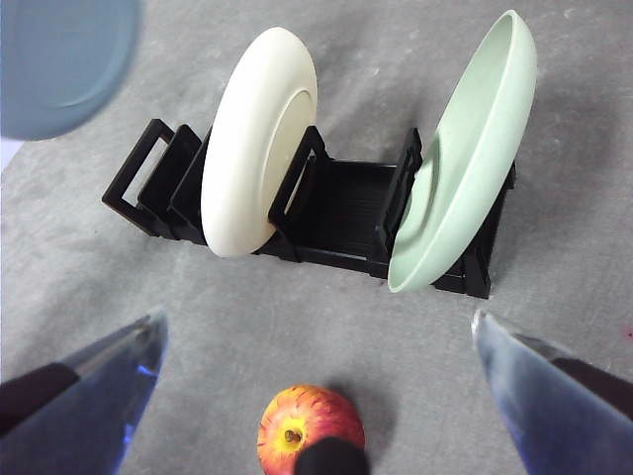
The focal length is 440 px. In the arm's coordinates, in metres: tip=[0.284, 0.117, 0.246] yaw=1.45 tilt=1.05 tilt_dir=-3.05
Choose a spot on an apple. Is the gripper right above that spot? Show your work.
Apple: at (310, 427)
Going straight down, the gripper lands at: (437, 463)
Gap right in the image ≈ -0.072 m
Gap up in the image ≈ 0.015 m
Image right, in the arm's axes = (cos(yaw), sin(yaw)) = (cos(1.45), sin(1.45)) = (0.121, 0.993)
Image up, in the arm's axes = (-sin(yaw), cos(yaw)) = (-0.993, 0.121)
Move = gap right × image right + gap up × image up = -0.072 × (0.121, 0.993) + 0.015 × (-0.993, 0.121) = (-0.024, -0.070) m
Goal = tip + move = (0.284, 0.117) + (-0.024, -0.070) = (0.260, 0.047) m
Distance to move = √((-0.024)² + (-0.070)²) = 0.074 m
Lined up (within 0.02 m)? 0.074 ≥ 0.02, so no
